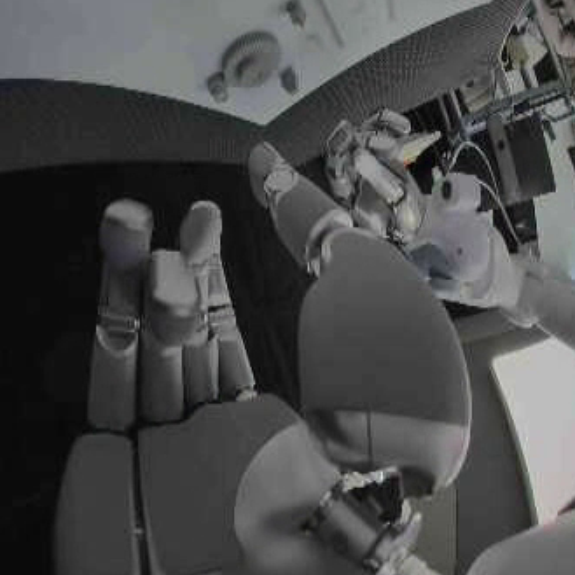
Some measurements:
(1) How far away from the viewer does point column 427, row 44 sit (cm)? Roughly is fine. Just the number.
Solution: 25
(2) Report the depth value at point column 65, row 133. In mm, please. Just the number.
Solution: 137
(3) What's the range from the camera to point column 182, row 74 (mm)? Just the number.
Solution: 165
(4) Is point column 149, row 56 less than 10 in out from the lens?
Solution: yep
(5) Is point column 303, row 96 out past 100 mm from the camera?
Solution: yep
